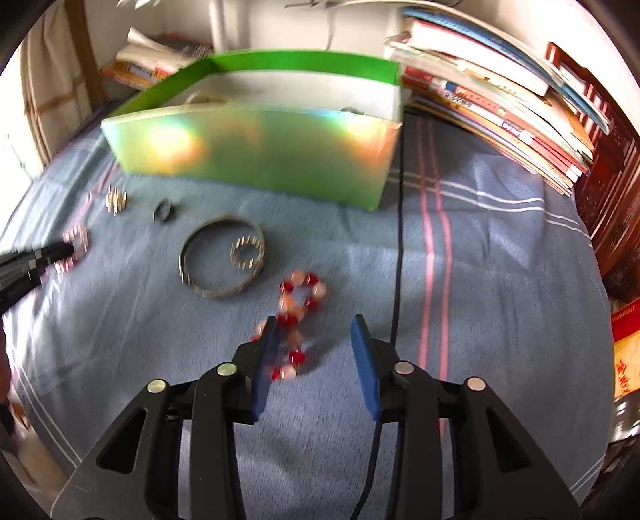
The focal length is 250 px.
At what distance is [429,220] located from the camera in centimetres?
16.8

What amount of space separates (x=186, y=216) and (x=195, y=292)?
2.71 inches

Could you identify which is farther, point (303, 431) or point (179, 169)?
point (179, 169)

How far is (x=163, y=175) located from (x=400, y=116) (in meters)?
0.22

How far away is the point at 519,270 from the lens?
0.496 feet

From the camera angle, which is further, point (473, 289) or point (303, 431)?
point (473, 289)

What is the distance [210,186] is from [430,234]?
0.589ft

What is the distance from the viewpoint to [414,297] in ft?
0.46

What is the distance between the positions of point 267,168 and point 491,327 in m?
0.19

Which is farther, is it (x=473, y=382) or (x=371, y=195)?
(x=371, y=195)

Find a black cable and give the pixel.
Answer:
(399, 261)

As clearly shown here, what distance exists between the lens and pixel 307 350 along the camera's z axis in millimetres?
125

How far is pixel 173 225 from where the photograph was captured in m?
0.17

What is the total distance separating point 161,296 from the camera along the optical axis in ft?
0.45

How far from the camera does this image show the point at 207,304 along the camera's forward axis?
13.7cm

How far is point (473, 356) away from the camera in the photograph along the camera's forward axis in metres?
0.12

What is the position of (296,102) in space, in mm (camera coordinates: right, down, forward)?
(-28, -220, 293)

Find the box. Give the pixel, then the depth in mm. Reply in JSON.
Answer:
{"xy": [256, 156], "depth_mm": 157}

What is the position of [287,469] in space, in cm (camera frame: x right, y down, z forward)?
(-1.5, 10.4, 8.9)
